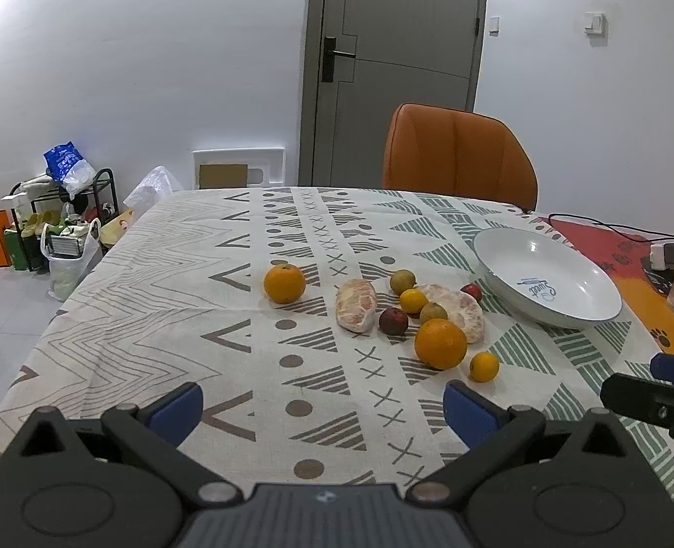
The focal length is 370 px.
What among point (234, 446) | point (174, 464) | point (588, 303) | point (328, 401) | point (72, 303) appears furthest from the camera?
point (588, 303)

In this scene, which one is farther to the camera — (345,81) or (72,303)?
(345,81)

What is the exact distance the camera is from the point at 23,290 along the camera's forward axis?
1.441m

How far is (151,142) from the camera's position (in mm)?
1581

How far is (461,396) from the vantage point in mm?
125

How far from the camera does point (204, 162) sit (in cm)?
166.0

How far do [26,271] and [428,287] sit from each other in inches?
89.99

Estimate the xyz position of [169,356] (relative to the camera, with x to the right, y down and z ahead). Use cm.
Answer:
(-13.4, 6.4, 26.5)

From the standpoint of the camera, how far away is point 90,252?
1.408 m

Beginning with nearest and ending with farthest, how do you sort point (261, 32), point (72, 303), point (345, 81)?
point (72, 303)
point (261, 32)
point (345, 81)

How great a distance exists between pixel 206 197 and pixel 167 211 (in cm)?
7.6

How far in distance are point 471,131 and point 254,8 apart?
1.206 m

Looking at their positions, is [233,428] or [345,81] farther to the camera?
[345,81]

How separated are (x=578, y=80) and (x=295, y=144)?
131.2 centimetres

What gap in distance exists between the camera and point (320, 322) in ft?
1.067

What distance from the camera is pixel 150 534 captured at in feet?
0.133

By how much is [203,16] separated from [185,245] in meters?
1.534

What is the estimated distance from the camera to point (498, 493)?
0.175 feet

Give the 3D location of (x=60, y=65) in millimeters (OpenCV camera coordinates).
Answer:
(-1396, -1115, 1232)

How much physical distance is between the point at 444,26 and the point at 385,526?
2004mm

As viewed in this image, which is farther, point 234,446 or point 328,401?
point 328,401

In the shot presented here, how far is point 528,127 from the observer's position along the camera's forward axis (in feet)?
4.254

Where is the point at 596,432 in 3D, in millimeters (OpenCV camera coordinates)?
(71, 41, 73)
